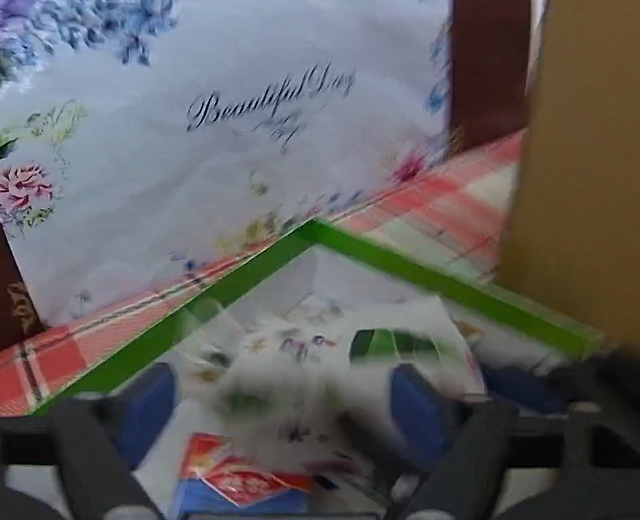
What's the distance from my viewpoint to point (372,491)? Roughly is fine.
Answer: 22 centimetres
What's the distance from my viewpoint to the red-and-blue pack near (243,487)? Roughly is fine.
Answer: 20 centimetres
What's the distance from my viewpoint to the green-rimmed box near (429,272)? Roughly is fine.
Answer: 32 centimetres
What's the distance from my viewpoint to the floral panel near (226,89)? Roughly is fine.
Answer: 37 centimetres
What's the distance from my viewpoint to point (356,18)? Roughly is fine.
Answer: 43 centimetres
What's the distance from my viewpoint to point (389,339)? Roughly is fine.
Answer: 18 centimetres
